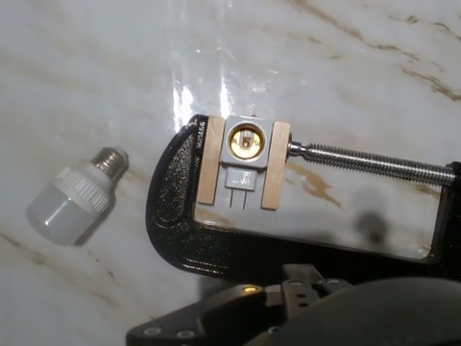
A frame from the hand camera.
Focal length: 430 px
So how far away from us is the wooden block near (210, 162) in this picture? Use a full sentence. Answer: The distance between the lens and the wooden block near (210, 162) is 37.2 cm.
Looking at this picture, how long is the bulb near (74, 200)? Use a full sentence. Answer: The overall length of the bulb near (74, 200) works out to 9.7 cm.
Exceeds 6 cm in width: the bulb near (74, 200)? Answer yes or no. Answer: no
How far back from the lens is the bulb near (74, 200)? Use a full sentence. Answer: The bulb near (74, 200) lies at roughly 34.7 cm from the camera.
